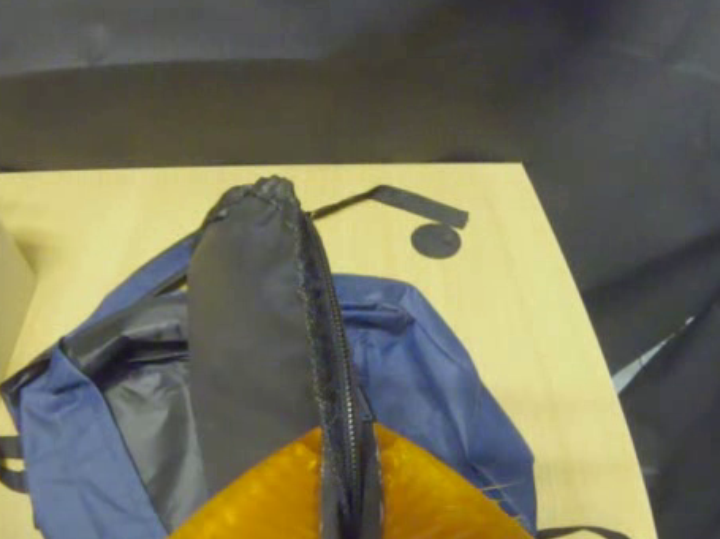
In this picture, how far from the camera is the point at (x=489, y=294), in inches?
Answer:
20.4 in
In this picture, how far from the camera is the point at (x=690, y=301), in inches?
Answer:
28.6 in
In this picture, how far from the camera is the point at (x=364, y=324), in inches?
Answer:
17.1 in
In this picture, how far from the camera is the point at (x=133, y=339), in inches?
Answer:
16.8 in
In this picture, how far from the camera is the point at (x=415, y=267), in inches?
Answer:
21.4 in
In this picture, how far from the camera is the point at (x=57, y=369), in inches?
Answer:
16.0 in
